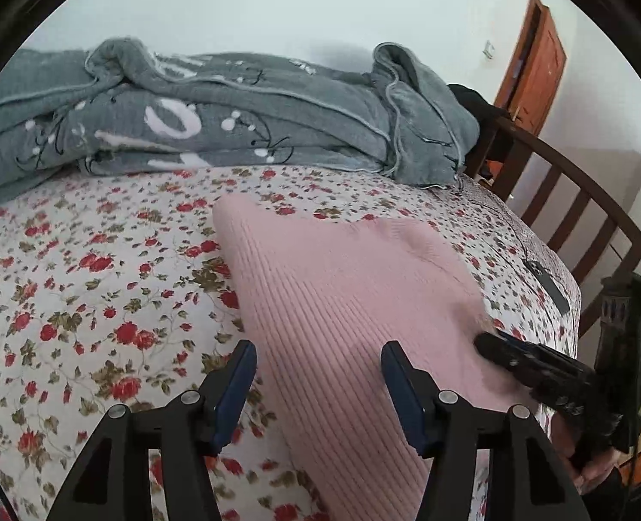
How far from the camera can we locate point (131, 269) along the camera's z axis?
0.19 metres

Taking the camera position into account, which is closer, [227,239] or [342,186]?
[227,239]

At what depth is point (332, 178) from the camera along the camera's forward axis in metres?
0.47

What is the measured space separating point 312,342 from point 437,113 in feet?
2.08

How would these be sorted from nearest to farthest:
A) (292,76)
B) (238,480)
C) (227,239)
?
(238,480) → (227,239) → (292,76)

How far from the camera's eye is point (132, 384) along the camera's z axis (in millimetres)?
119

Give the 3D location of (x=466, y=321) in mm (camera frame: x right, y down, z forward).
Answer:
(118, 48, 185)

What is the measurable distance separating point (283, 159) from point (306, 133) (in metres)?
0.07

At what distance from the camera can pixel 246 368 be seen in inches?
3.85

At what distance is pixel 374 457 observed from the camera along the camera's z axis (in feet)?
0.30

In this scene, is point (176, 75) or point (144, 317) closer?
point (144, 317)

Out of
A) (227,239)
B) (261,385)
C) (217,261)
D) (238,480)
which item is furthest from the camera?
(217,261)

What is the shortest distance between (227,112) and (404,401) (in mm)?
441

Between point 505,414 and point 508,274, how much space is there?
15.84 inches

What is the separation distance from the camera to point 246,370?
97 millimetres

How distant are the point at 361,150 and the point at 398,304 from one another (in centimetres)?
43.6

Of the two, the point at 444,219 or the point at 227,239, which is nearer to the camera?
the point at 227,239

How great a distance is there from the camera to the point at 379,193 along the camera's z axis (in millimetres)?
487

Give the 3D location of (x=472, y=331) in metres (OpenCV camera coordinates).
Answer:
(0.122, 0.055, 0.180)

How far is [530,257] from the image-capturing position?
480 millimetres

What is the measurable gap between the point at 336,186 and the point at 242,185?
163mm

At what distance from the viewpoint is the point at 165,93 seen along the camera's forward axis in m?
0.30

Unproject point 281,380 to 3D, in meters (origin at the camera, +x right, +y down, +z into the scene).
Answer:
(-0.020, 0.061, 0.123)
